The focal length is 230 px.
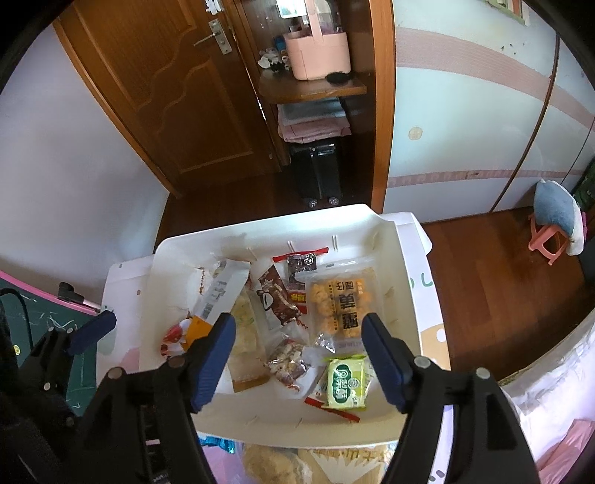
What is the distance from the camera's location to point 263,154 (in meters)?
1.231

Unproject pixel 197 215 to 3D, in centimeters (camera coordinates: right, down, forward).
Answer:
(-63.5, -26.0, 132.8)

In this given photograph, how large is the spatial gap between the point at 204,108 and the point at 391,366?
1268mm

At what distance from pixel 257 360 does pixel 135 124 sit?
1414mm

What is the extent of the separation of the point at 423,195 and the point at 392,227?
0.762m

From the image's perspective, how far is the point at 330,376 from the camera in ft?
0.684

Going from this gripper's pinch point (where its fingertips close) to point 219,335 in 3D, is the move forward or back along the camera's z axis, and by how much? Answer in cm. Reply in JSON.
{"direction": "back", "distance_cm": 3.6}

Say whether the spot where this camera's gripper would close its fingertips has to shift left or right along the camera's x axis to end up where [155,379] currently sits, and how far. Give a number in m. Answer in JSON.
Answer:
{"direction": "left", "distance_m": 0.052}

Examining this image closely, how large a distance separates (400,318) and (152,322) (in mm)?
300

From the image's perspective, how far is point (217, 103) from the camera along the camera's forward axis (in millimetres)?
904

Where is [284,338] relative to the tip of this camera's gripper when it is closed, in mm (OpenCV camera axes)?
(-17, 63, 133)

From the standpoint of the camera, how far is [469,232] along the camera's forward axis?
951 mm

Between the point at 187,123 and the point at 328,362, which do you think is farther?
the point at 187,123

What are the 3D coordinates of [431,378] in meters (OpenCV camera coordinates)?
(0.048, 0.044, 0.063)

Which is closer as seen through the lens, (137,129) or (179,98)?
(179,98)

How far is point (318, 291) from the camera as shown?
25.0 centimetres

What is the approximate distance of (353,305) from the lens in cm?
23.3

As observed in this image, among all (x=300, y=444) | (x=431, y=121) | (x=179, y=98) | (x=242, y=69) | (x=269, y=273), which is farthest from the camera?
(x=179, y=98)

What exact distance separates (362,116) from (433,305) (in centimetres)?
60.7

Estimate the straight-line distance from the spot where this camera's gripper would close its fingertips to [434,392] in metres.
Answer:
0.086

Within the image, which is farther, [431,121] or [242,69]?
[242,69]

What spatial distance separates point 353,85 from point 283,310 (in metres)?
0.589

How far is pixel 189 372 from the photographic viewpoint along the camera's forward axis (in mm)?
69

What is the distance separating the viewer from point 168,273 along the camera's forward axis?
29.3cm

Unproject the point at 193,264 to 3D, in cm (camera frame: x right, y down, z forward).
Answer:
(-16.7, 1.3, 33.9)

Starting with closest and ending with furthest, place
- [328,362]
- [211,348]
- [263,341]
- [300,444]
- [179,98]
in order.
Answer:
[211,348]
[300,444]
[328,362]
[263,341]
[179,98]

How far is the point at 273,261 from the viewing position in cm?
32.6
